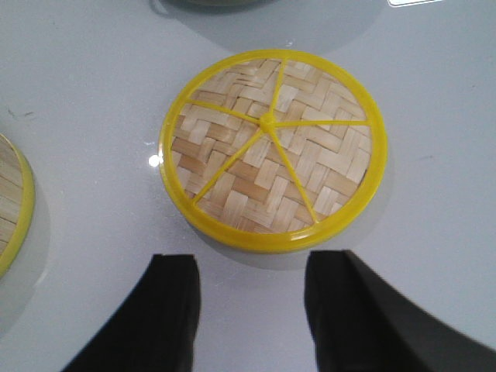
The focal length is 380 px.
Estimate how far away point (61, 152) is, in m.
0.414
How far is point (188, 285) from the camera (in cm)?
9.5
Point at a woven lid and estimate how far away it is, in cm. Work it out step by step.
Pixel: (273, 139)
Endpoints: (160, 151), (385, 151)
Apparent size = 385 - 160 = 225 px
Actual size ~ 21.9 cm
Depth = focal length * actual size / apparent size = 380 * 21.9 / 225 = 37.0 cm
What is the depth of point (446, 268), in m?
0.332
